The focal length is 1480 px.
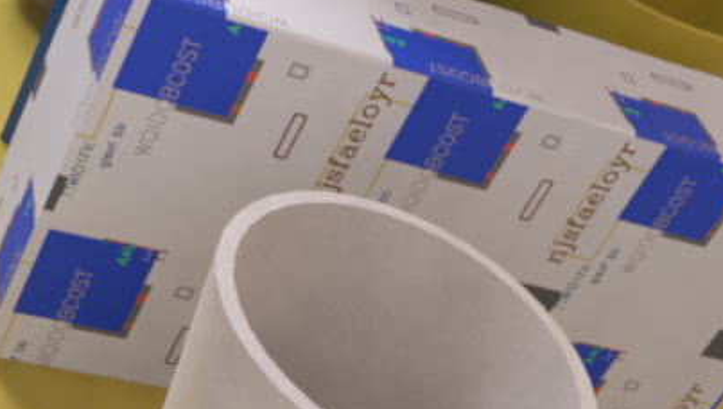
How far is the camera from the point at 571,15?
14.35 inches

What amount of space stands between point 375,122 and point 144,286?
0.195 ft

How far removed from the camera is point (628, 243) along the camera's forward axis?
33.1cm

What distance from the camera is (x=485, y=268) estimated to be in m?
0.27

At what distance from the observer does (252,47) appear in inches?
10.85

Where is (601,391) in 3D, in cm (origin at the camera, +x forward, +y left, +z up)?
(36.0, -5.7, -4.5)

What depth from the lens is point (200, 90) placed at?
10.99 inches

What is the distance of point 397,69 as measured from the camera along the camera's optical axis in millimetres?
286

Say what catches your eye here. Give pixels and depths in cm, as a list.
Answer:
- box [413, 119]: 29.5 cm

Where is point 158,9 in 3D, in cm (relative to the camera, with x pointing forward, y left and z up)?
(26.6, 3.7, 3.5)

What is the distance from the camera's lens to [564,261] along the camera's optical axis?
1.081 feet

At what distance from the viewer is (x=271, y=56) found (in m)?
0.28
